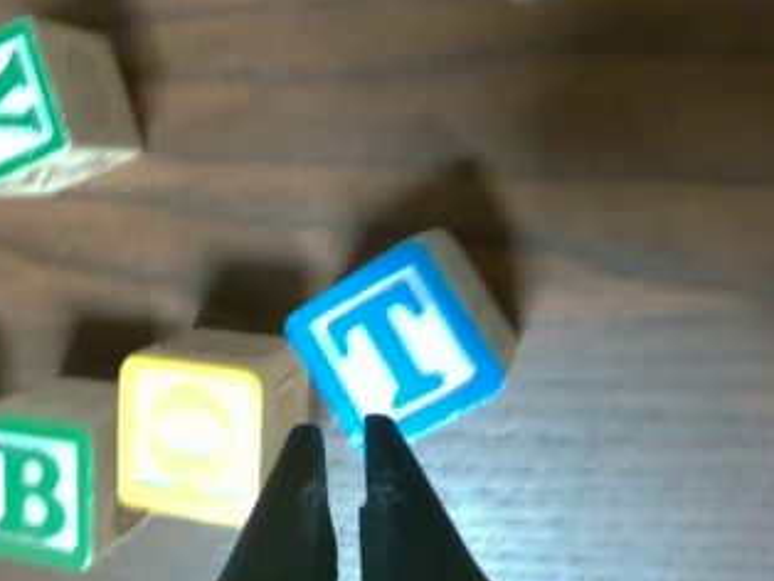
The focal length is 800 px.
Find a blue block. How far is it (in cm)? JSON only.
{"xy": [403, 358], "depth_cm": 13.9}
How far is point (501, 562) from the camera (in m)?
0.165
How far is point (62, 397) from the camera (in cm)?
17.8
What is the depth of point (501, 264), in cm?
16.4
